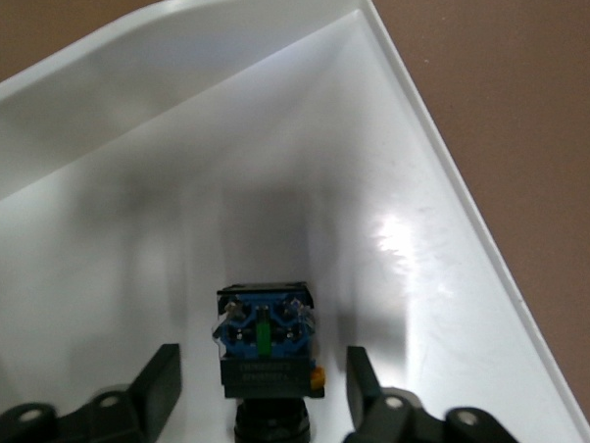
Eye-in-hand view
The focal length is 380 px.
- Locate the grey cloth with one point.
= Can't see any grey cloth.
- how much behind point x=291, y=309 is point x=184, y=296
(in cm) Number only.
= 2.7
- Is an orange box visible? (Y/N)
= N.
